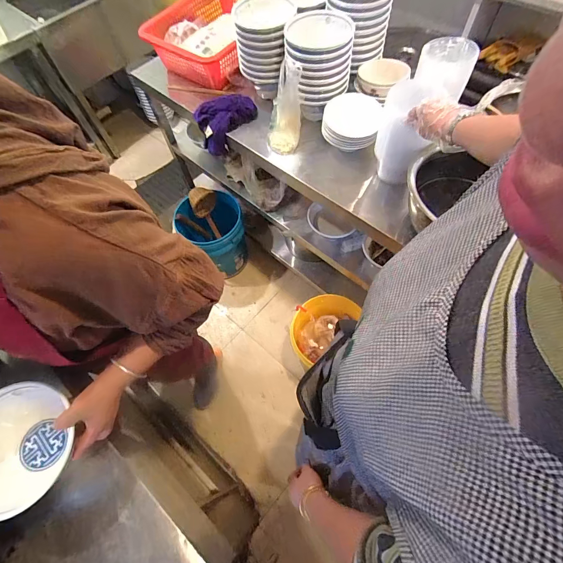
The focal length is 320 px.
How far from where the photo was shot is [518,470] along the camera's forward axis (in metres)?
0.152

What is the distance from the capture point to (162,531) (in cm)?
52.8

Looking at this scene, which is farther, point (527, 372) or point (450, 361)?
point (450, 361)

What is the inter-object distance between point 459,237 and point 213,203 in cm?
134.4

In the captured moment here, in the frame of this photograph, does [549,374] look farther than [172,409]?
No

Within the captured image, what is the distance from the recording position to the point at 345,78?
908 millimetres

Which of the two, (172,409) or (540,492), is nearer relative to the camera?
(540,492)

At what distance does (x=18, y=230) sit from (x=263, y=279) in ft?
4.408

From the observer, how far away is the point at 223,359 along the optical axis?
141.7 cm

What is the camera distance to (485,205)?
26.7cm

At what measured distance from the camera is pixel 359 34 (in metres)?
0.884

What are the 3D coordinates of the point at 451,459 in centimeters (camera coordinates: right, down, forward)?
(9.4, 9.8, 17.9)

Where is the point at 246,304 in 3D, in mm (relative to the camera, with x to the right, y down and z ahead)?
(-170, 114, 1593)

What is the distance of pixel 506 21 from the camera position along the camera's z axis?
1.156 metres

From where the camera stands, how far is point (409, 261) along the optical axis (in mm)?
312

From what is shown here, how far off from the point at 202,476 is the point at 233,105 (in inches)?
46.25

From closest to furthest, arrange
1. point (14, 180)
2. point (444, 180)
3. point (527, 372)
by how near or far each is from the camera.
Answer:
point (527, 372) < point (14, 180) < point (444, 180)

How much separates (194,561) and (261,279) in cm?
122.6

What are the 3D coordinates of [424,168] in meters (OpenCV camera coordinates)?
(0.356, -0.282, 0.807)

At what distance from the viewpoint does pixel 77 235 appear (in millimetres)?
339

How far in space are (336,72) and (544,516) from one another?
1008 millimetres

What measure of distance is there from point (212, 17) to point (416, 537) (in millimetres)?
1597

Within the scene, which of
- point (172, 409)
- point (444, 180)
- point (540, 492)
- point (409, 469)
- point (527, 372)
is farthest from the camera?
point (172, 409)
